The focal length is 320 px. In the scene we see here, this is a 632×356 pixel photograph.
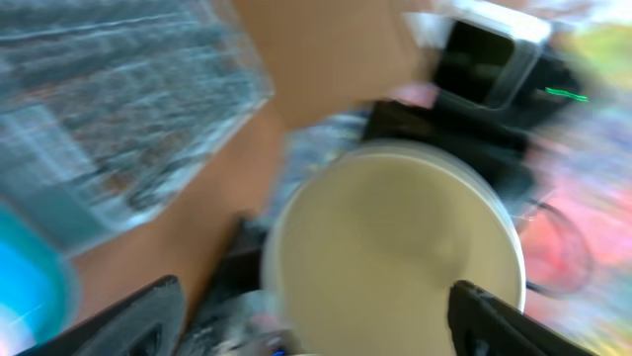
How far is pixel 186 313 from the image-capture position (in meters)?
0.45

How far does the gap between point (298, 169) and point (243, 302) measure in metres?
0.59

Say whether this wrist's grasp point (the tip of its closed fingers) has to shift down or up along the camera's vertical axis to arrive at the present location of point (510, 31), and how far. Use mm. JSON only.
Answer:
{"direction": "up", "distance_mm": 105}

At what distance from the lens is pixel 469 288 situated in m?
0.08

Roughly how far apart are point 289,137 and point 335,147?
14.3 centimetres

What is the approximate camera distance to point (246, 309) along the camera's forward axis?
51.4 cm

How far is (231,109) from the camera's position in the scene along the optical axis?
2.102 feet

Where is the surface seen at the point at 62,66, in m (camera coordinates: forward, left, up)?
(0.391, 0.315, 0.138)

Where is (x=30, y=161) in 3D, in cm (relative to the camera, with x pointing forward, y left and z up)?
(27.3, 24.7, 1.5)

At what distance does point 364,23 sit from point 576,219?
86.6cm

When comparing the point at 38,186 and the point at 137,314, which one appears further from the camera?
the point at 38,186

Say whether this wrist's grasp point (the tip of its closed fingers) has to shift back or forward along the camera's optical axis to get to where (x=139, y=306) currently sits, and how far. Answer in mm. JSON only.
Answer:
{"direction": "back", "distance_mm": 23}

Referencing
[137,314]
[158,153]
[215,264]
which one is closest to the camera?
[137,314]

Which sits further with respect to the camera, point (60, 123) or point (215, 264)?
point (215, 264)

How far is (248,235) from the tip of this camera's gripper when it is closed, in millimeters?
557

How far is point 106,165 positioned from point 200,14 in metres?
0.38

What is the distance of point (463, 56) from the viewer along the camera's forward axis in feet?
0.55

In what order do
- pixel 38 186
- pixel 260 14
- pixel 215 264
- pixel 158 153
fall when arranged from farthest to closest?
1. pixel 260 14
2. pixel 215 264
3. pixel 158 153
4. pixel 38 186

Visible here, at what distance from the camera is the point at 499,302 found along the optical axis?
76 millimetres

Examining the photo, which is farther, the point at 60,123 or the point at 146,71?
the point at 146,71

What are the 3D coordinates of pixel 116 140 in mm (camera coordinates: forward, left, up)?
(431, 273, 51)

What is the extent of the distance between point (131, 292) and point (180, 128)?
10.36 inches

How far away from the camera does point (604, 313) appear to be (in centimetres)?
97.9

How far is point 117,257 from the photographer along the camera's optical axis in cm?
39.2

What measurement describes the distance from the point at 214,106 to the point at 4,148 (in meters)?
0.38

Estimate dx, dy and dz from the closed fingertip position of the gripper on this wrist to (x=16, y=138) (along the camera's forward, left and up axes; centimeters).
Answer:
(16.6, 24.7, 6.7)

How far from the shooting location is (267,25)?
2.665 ft
